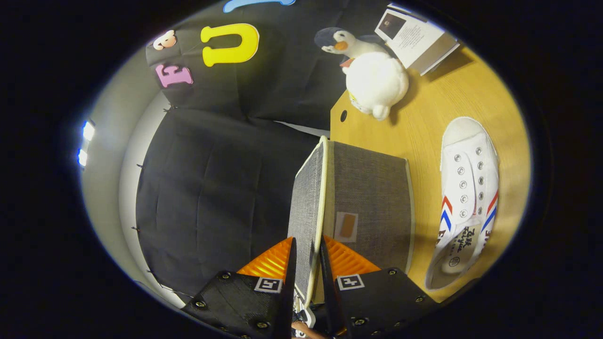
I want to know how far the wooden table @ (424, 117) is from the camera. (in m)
approx. 0.203 m
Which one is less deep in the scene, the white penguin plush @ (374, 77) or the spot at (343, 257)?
the spot at (343, 257)
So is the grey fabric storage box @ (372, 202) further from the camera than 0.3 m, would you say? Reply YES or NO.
NO
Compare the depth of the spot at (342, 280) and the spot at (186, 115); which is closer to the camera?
the spot at (342, 280)
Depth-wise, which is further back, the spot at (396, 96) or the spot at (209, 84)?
the spot at (209, 84)
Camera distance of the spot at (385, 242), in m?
approx. 0.170 m
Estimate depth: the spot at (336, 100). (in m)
approx. 0.727 m
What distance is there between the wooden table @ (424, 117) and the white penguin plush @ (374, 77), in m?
approx. 0.128 m
